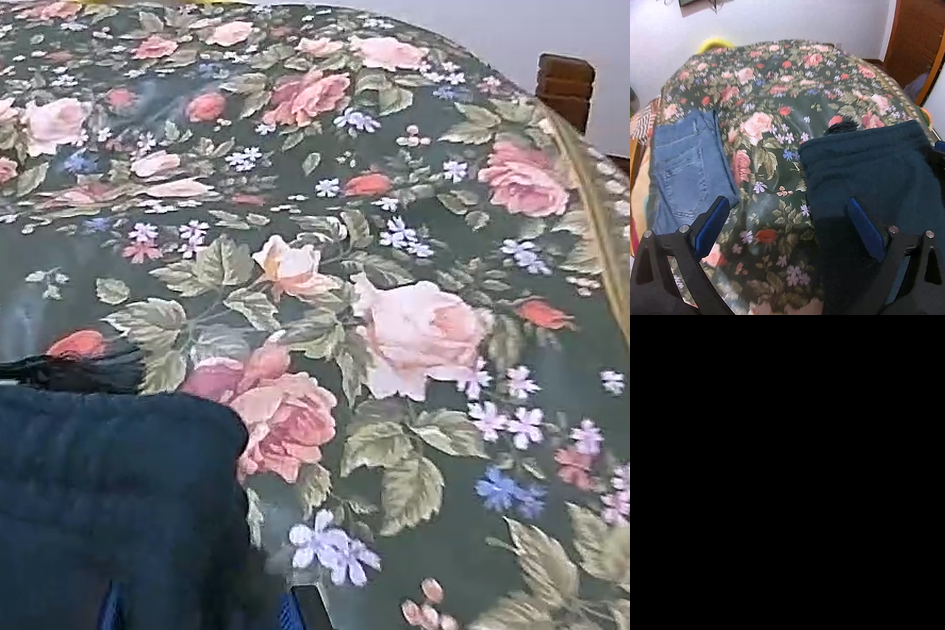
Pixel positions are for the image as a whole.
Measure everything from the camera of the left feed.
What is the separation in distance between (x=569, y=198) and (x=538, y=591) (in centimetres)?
22.0

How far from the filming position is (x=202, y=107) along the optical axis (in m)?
0.463

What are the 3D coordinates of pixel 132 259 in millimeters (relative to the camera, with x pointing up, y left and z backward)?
(25, 78, -278)

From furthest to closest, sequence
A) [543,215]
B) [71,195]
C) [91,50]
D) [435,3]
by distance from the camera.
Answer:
[435,3] > [91,50] > [71,195] > [543,215]

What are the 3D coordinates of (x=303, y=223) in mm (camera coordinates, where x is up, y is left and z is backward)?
(42, 4, -298)

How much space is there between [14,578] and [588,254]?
11.66 inches

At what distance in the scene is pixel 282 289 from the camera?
26.4cm

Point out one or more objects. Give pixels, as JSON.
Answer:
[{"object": "black drawstring tassel", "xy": [64, 372]}]

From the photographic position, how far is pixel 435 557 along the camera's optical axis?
20.0 cm

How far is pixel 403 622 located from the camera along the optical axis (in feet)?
0.590

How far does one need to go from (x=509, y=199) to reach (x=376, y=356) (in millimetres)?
146

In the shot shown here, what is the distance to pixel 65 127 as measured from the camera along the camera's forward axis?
1.583 feet

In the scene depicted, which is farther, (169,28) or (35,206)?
(169,28)

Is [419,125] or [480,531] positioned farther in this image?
[419,125]

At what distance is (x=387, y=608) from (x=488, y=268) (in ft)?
0.558

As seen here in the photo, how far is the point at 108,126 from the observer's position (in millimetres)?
478

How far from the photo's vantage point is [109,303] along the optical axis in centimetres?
26.4

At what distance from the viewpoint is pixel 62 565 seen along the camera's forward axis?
0.126m
